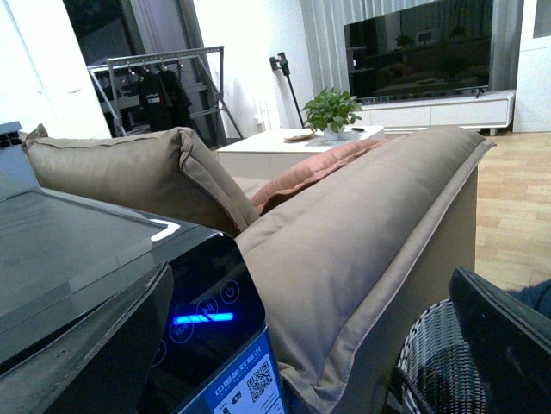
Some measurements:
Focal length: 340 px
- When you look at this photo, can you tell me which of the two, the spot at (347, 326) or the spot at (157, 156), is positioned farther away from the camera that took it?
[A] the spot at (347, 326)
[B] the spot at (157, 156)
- B
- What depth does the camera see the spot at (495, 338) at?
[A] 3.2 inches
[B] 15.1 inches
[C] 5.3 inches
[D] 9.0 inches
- A
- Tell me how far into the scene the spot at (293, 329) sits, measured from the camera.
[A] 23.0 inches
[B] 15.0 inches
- B
